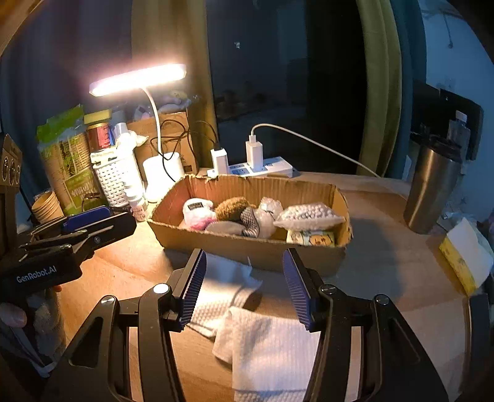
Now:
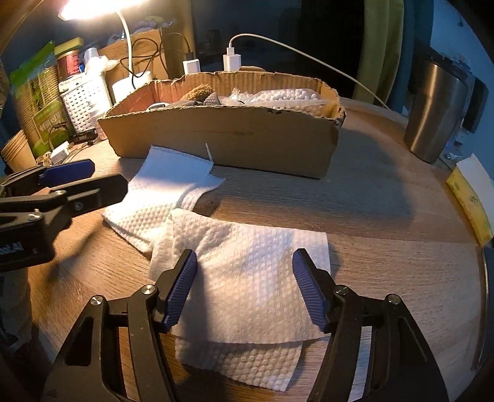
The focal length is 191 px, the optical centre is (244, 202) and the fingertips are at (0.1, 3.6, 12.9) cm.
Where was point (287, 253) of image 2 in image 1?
[309, 336]
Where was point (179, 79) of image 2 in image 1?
[213, 178]
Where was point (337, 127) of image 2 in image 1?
[345, 251]
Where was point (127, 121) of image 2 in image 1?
[176, 231]
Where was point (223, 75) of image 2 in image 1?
[253, 180]
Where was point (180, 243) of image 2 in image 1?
[238, 330]
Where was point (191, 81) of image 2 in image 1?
[224, 181]
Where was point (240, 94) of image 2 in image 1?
[269, 203]
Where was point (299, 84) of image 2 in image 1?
[316, 191]
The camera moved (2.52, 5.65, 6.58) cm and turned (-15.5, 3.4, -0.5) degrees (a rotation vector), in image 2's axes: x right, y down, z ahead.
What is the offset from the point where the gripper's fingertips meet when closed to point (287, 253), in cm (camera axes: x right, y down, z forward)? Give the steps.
Match in image 1: (309, 336)
Lens distortion: too large to triangulate
Estimated depth ≈ 12.3 cm
Right of the camera ≈ 2.9 cm
Down from the camera ≈ 3.4 cm
From the fingertips = (right, down, depth) - fingertips = (2.9, 3.4, 12.3) - (0.1, 3.6, 12.9) = (2.8, -0.2, -0.6) cm
Would closing now pinch that exact spot? maybe
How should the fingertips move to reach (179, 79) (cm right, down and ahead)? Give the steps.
Match in image 1: (213, 178)
Lens distortion: too large to triangulate
Estimated depth ≈ 22.7 cm
Right of the camera ≈ -9.6 cm
Down from the camera ≈ -18.1 cm
From the fingertips = (right, down, depth) - fingertips = (-9.6, -18.1, 22.7) - (0.1, 3.6, 12.9) = (-9.7, -21.7, 9.8) cm
Would closing now pinch that exact spot? no
